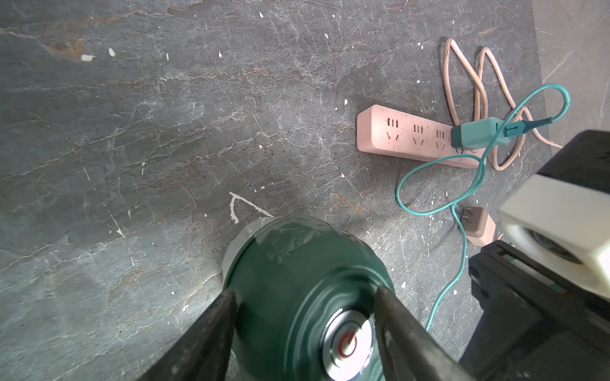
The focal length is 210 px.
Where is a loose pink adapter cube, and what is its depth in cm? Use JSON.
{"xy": [478, 226], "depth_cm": 30.7}
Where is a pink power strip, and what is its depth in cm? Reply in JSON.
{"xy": [406, 136], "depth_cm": 23.9}
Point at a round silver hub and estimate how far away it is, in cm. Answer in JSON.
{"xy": [347, 343], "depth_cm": 8.6}
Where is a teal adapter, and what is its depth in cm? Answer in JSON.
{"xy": [478, 132], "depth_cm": 25.0}
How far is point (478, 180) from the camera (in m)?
0.29
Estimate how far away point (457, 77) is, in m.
0.34
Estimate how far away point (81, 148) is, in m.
0.14
